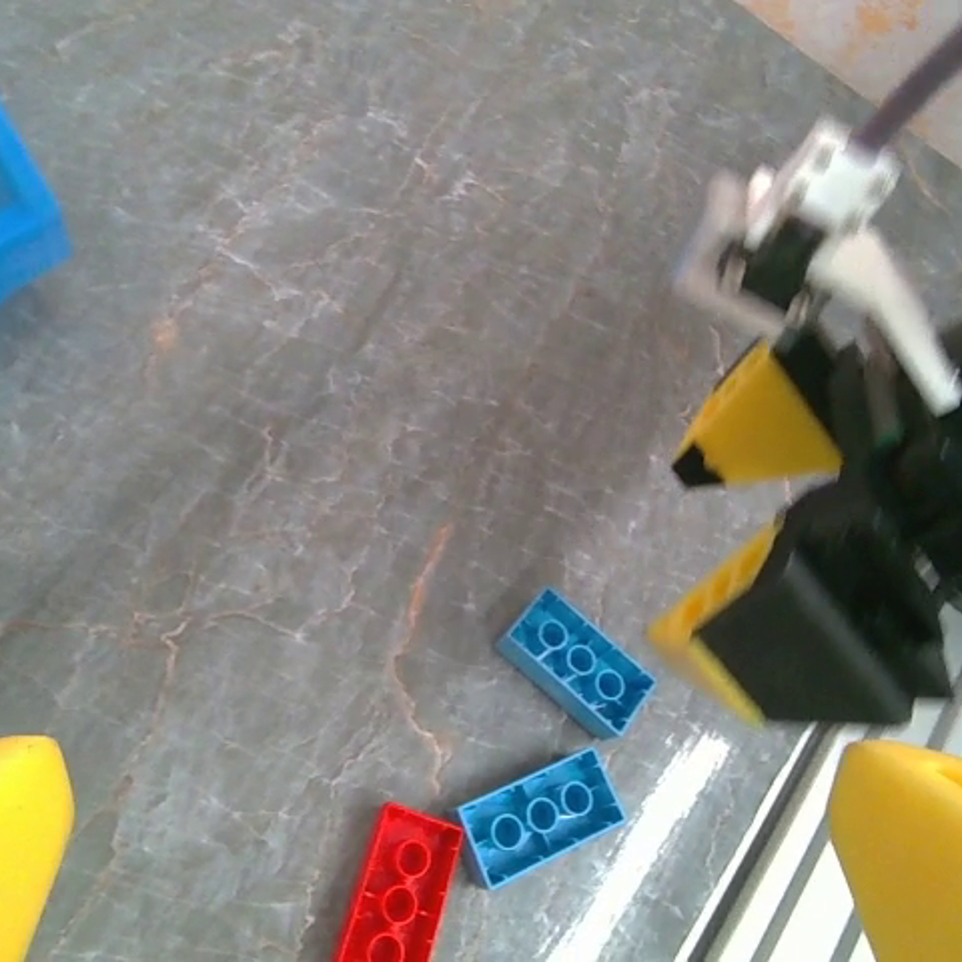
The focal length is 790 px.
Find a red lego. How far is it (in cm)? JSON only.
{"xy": [395, 912], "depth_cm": 28.8}
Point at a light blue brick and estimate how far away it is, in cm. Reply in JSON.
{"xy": [556, 646], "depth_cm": 34.6}
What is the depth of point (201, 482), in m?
0.360
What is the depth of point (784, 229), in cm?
19.1
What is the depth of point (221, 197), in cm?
43.3
